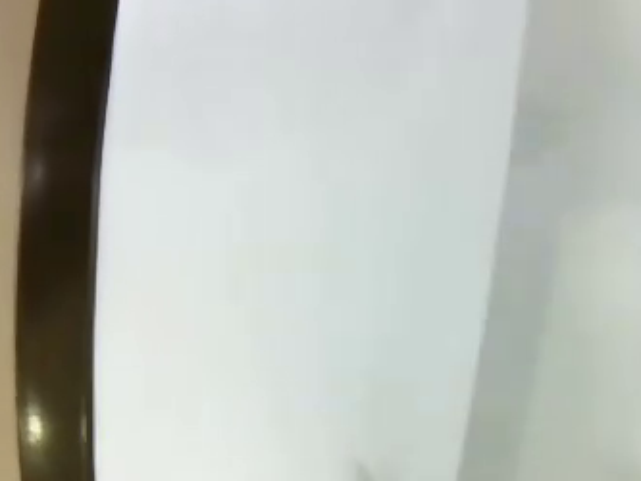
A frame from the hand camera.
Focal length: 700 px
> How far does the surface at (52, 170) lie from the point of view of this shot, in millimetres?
Looks like 273 millimetres.
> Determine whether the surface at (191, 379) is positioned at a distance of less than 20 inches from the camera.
Yes
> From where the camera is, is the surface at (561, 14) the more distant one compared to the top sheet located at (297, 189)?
No
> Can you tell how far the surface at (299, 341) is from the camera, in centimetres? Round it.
The surface at (299, 341) sits about 22 centimetres away.
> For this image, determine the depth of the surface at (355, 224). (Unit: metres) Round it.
0.21 metres, roughly.
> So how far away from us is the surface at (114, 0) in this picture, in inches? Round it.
Roughly 11 inches.
